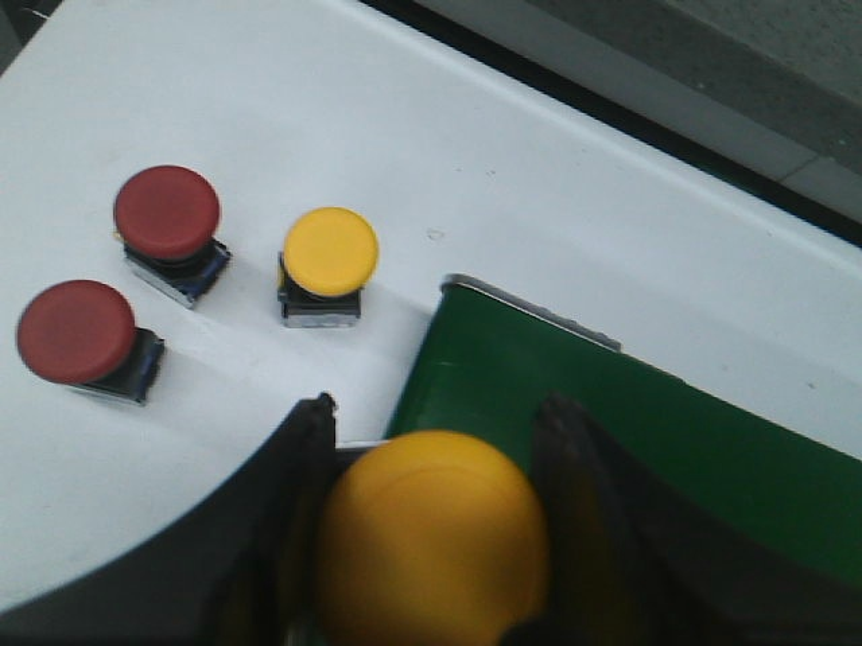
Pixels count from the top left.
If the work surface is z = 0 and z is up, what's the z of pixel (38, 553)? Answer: 0 mm
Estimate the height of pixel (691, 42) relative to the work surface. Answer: 82 mm
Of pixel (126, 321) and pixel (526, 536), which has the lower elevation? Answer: Pixel (126, 321)
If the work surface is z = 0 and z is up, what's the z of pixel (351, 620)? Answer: 216 mm
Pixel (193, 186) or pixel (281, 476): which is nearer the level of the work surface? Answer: Pixel (193, 186)
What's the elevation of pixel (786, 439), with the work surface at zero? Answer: 69 mm
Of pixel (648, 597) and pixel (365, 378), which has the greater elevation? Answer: Pixel (648, 597)
